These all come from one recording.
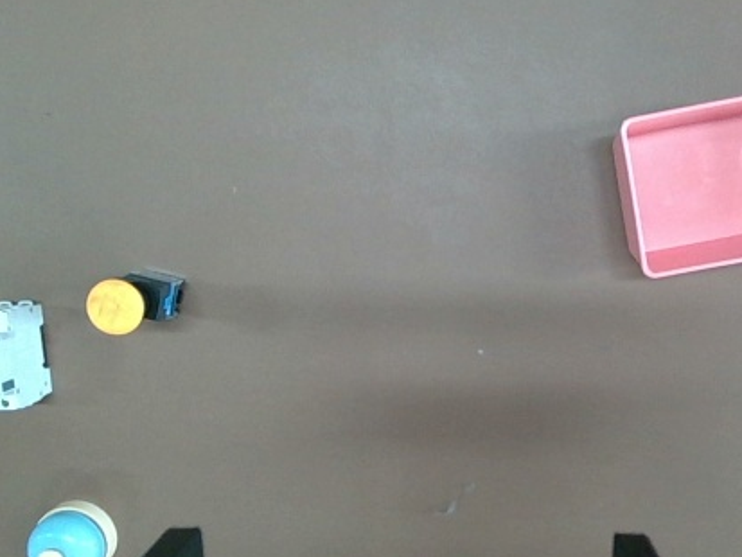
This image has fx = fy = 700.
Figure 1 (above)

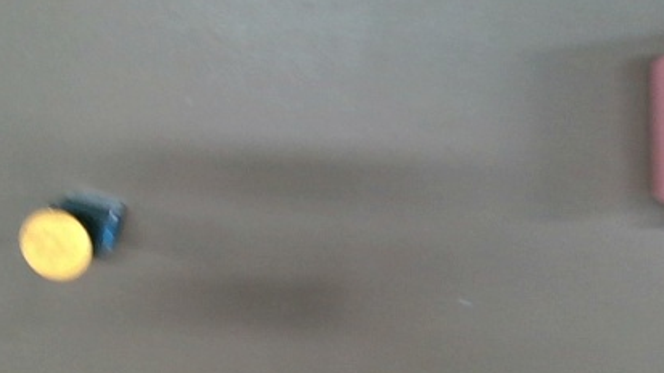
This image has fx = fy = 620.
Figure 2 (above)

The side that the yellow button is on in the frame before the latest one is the left.
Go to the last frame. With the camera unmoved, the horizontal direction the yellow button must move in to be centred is right.
